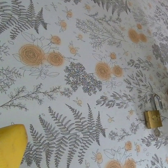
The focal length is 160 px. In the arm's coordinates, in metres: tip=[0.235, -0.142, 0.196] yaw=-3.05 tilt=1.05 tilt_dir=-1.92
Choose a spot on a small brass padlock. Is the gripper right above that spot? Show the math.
Small brass padlock: pixel (152, 118)
Spot straight below the gripper: (31, 142)
Error right in the picture ~ 0.252 m
Error up in the picture ~ 0.053 m
Picture right, in the arm's axes = (cos(yaw), sin(yaw)) = (cos(-3.05), sin(-3.05)) = (-0.996, -0.091)
Picture up, in the arm's axes = (-sin(yaw), cos(yaw)) = (0.091, -0.996)
Move = error right * picture right + error up * picture up = 0.252 * (-0.996, -0.091) + 0.053 * (0.091, -0.996) = (-0.246, -0.076) m
New position = tip + move = (0.235, -0.142) + (-0.246, -0.076) = (-0.011, -0.218) m
Length of the move = sqrt((-0.246)**2 + (-0.076)**2) = 0.257 m
Lined up (within 0.02 m)? 0.257 >= 0.02, so no
